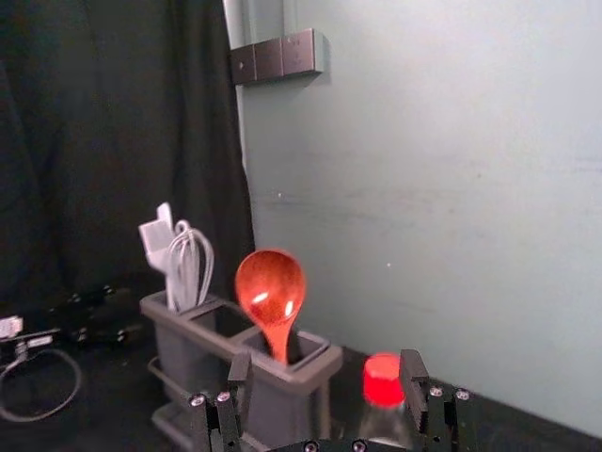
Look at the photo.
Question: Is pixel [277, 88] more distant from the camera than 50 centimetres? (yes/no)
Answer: Yes.

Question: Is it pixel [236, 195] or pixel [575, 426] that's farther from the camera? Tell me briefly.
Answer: I think pixel [236, 195].

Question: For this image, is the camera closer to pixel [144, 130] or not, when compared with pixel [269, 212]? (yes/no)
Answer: Yes.

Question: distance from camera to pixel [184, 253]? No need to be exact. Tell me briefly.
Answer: It's 39 centimetres away.

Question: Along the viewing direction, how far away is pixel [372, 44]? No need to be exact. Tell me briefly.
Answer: Close to 76 centimetres.

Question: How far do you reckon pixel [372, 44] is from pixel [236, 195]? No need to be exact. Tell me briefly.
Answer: About 52 centimetres, straight-line.

